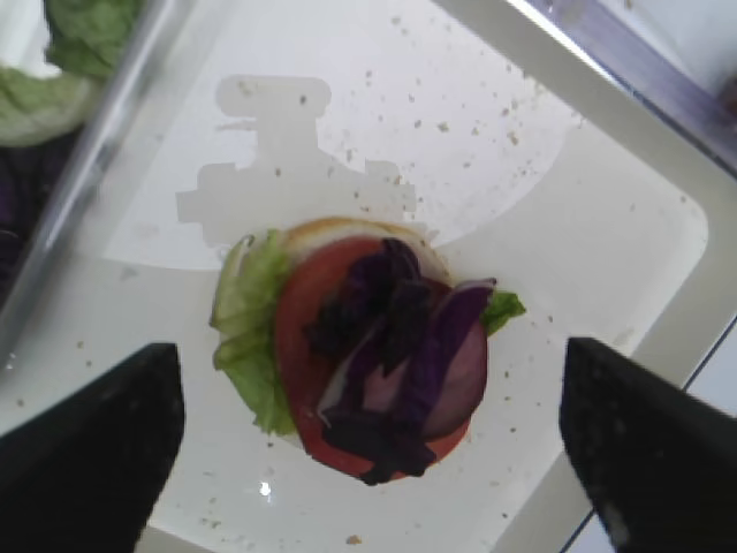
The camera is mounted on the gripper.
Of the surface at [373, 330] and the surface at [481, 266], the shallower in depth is the surface at [373, 330].
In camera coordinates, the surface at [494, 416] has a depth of 24.7 cm.
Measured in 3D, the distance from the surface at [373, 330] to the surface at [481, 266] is 7.4 cm.
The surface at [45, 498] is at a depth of 6.4 cm.
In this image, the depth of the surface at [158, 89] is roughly 19.4 cm.
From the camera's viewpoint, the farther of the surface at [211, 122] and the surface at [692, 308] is the surface at [692, 308].
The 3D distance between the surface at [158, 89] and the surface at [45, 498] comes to 15.9 cm.
